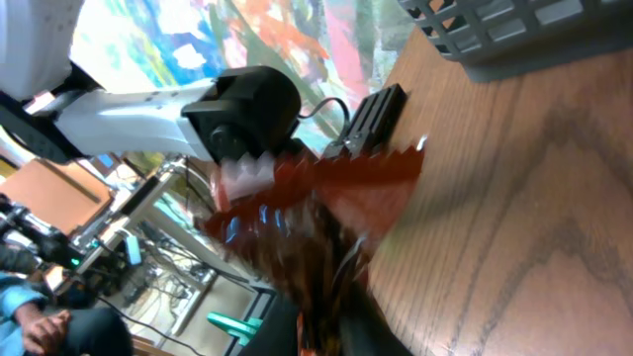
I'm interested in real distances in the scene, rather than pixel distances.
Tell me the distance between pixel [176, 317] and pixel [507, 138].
That's roughly 256.5 centimetres.

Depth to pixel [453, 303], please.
Maybe 19.1 centimetres.

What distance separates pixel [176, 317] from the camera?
229.7 centimetres or so.

